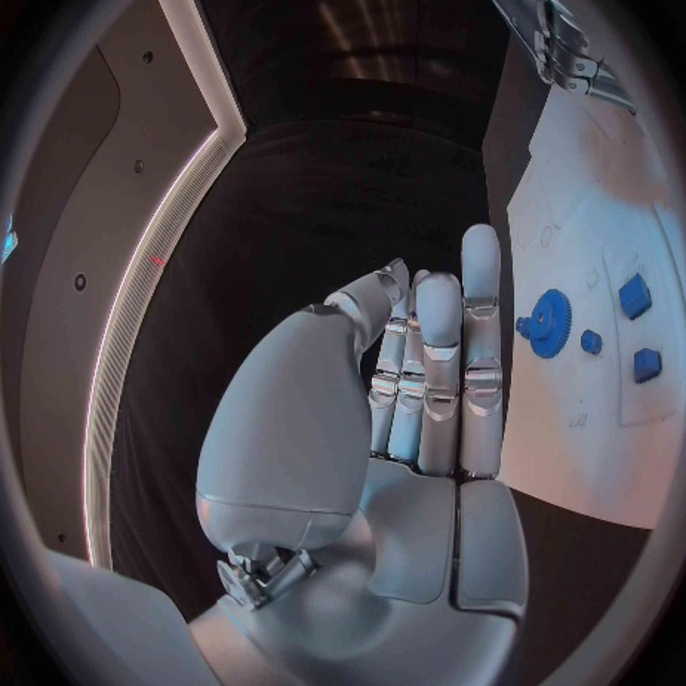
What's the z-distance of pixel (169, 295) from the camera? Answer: 948 mm
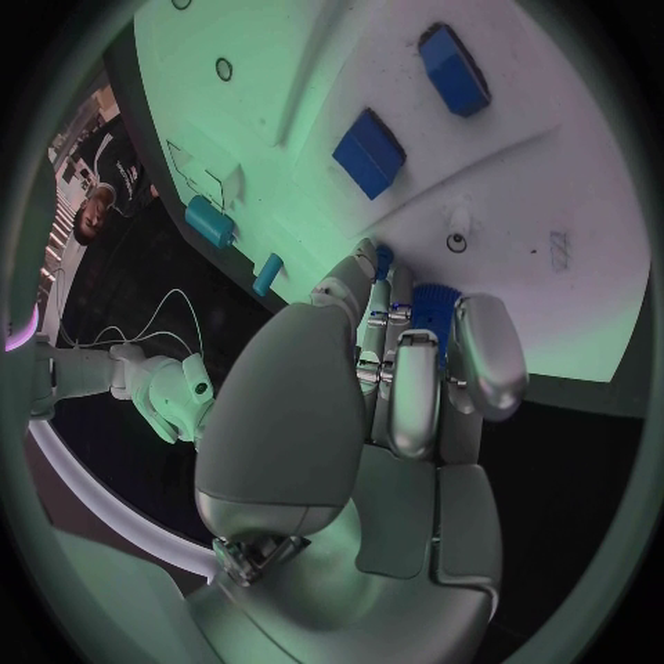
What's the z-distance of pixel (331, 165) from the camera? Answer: 77 mm
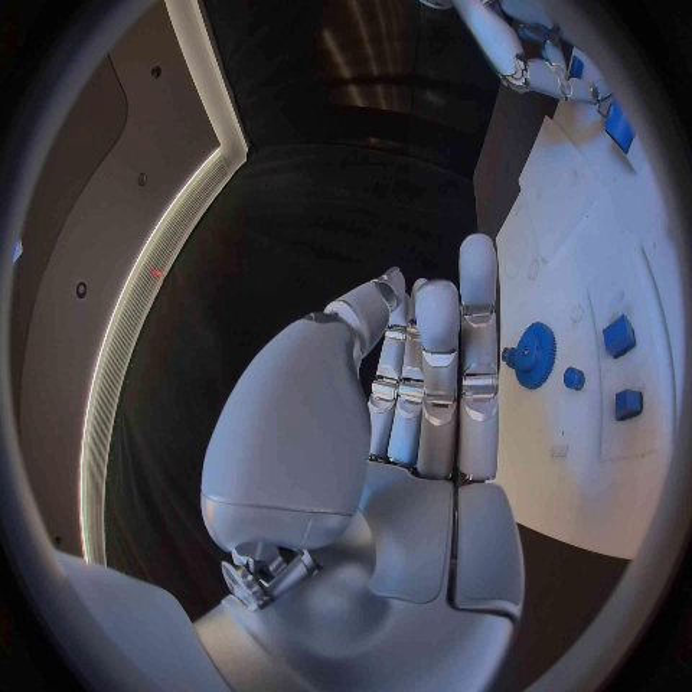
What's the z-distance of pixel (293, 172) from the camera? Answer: 1009 mm
